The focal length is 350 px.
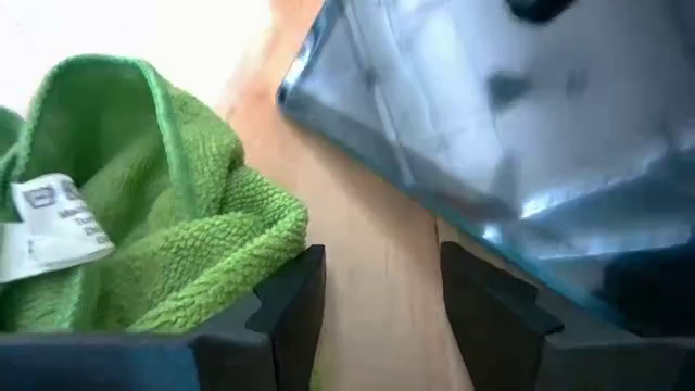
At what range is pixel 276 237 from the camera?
102 mm

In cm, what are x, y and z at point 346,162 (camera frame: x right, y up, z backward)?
(-0.2, 1.6, -15.1)

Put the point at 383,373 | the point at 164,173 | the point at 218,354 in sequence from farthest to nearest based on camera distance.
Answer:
the point at 164,173 → the point at 383,373 → the point at 218,354

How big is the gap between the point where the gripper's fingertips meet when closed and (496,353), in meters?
0.04

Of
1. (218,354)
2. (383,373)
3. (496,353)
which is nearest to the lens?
(218,354)

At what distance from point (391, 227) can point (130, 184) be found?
0.10 metres

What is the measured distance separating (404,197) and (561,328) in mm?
88

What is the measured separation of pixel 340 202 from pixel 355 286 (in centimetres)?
3.5

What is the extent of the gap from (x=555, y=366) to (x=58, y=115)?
164mm

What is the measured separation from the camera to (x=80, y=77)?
128 mm

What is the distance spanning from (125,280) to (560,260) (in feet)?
0.49

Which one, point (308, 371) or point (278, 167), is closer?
point (308, 371)

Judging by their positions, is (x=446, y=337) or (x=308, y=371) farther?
(x=446, y=337)

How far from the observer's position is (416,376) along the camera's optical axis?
105mm

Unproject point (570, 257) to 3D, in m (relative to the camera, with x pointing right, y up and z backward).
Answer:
(0.081, -0.022, -0.129)

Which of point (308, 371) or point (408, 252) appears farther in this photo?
point (408, 252)

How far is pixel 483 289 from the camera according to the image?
0.08m

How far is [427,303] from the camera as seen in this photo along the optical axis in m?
0.12

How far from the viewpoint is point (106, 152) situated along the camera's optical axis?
0.454 feet

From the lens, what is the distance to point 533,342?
2.40 inches

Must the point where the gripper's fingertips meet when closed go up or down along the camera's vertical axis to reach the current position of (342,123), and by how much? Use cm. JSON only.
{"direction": "up", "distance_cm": 5.3}

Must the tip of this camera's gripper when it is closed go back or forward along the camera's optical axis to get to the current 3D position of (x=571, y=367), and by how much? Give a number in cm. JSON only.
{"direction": "back", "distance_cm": 5.7}

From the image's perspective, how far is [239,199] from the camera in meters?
0.12

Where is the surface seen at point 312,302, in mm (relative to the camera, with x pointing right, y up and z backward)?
(-9, -25, -85)

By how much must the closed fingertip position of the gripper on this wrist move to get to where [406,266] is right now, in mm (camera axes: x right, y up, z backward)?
(10, -5, -15)

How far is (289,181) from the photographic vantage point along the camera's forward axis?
0.15m

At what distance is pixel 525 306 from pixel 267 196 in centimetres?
8.6
